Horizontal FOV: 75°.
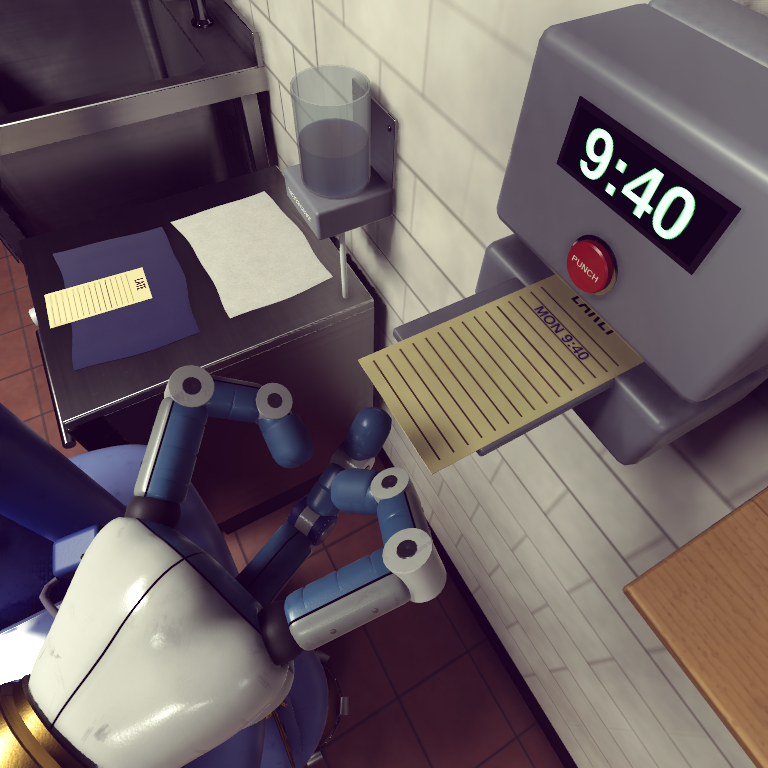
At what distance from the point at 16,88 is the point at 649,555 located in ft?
5.754

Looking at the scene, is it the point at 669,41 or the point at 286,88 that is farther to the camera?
the point at 286,88

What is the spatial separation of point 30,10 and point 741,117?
1636 millimetres

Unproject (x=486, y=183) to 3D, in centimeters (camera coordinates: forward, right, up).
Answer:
(53.2, 10.9, 21.3)

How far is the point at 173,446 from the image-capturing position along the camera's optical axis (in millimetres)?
190

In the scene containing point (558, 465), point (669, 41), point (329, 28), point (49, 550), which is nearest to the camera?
point (669, 41)

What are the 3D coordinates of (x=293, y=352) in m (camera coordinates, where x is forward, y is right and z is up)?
(0.907, -0.164, 0.057)

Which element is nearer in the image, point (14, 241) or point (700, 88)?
point (700, 88)

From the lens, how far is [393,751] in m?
1.130

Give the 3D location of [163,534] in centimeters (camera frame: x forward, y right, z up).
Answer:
(17.0, -7.5, -5.1)

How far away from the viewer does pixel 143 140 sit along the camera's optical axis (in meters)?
1.032

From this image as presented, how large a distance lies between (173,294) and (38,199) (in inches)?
16.09

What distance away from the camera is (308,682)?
3.205 feet

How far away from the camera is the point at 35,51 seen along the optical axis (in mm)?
1275

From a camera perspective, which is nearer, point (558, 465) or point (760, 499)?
point (760, 499)

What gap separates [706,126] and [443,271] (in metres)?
0.494

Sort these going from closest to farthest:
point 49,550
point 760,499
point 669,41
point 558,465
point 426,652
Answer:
1. point 669,41
2. point 760,499
3. point 49,550
4. point 558,465
5. point 426,652

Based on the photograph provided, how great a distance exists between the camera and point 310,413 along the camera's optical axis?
3.621ft

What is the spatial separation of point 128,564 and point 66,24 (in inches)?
64.70

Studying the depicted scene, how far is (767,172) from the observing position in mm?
189

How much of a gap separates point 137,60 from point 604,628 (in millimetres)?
1739

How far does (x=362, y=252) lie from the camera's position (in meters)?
0.943

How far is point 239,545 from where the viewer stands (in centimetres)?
136.8
